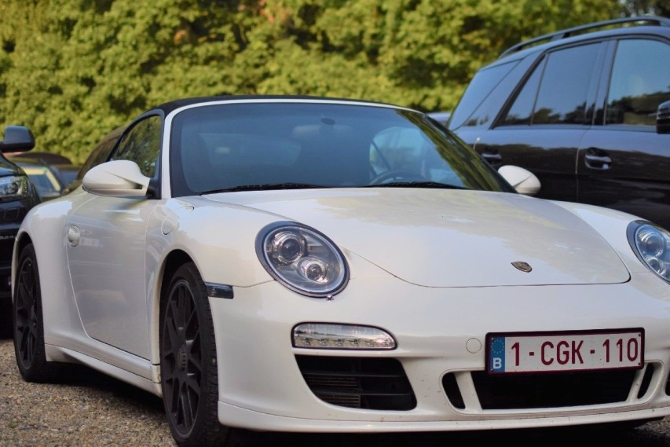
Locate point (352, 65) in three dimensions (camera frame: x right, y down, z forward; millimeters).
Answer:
(400, -3655, 31922)

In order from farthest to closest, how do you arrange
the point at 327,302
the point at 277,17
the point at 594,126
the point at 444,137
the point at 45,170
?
the point at 277,17
the point at 45,170
the point at 594,126
the point at 444,137
the point at 327,302

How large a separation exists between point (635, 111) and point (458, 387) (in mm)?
3160

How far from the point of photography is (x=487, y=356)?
4.26m

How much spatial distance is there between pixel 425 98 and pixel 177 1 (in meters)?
10.1

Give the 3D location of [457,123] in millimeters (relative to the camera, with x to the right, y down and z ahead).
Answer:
(779, -634, 8751)

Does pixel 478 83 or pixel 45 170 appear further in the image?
pixel 45 170

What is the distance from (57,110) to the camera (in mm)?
41007

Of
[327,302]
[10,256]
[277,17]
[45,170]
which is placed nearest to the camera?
[327,302]

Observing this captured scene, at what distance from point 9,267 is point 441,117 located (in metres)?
5.16

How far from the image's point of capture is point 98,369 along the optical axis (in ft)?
19.1

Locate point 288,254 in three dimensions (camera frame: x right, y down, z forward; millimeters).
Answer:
(-150, 102, 4464)

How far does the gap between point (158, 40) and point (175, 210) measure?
109ft

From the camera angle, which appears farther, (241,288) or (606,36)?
(606,36)

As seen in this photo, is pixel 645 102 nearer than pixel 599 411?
No

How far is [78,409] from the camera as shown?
19.4 feet

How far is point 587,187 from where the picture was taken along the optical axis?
7.08 meters

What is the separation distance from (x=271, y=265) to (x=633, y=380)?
49.1 inches

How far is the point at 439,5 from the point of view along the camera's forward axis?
27.7 m

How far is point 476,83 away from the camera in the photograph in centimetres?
885

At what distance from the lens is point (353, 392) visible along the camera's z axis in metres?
4.29

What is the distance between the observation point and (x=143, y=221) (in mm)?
5294

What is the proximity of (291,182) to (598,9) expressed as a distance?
77.8 feet
